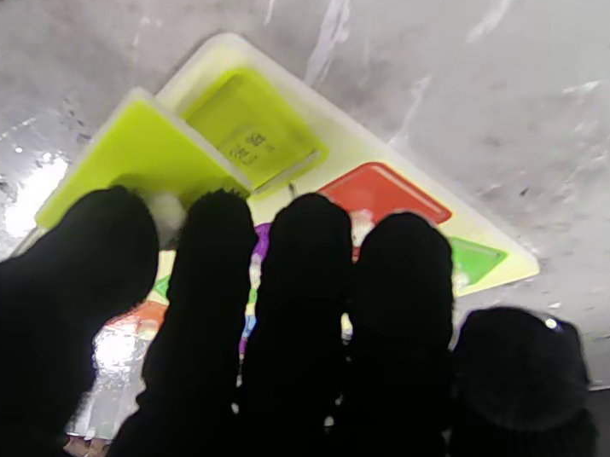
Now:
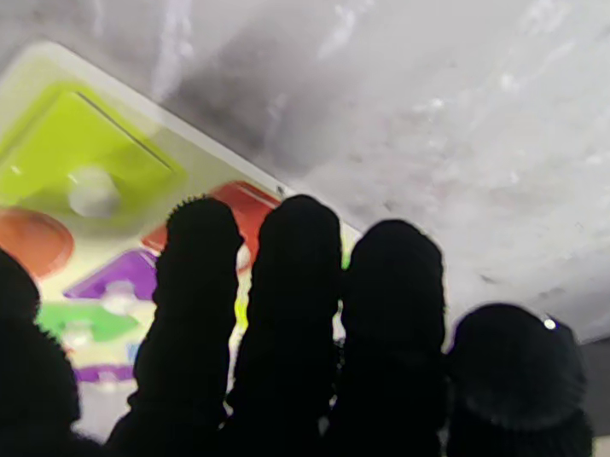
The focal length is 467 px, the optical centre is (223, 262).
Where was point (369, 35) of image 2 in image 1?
[522, 18]
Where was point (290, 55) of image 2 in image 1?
[440, 39]
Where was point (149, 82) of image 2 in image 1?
[305, 66]
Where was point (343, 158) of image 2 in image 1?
[481, 140]
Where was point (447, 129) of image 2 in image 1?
[598, 113]
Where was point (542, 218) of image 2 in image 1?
out of view
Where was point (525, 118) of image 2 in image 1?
out of view
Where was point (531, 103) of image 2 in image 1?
out of view
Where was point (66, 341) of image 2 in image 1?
hidden
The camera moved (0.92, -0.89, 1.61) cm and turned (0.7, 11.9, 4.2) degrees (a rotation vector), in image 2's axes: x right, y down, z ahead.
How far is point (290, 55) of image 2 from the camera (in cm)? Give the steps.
In image 1: (440, 39)
Lens distortion: small
With the camera's turn undone = (440, 39) rotated by (-0.7, -11.9, -4.2) degrees = (315, 50)
Shift in x = 315 - 290 = 25 px
Pixels from centre = 315 - 223 = 92 px
Depth = (focal length * move right - pixels from centre * move ahead) / shift = (467 * 0.92 - 92 * 1.61) / 25 = (429.64 - 148.12) / 25 = 281.52 / 25 = 11.3 cm
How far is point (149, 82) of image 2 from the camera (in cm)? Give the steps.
In image 1: (305, 66)
Lens distortion: small
With the camera's turn undone = (305, 66) rotated by (-0.7, -11.9, -4.2) degrees = (193, 73)
Shift in x = 193 - 149 = 44 px
Pixels from centre = 193 - 223 = -30 px
Depth = (focal length * move right - pixels from centre * move ahead) / shift = (467 * 0.92 - (-30) * 1.61) / 44 = (429.64 - (-48.3)) / 44 = 477.94 / 44 = 10.9 cm
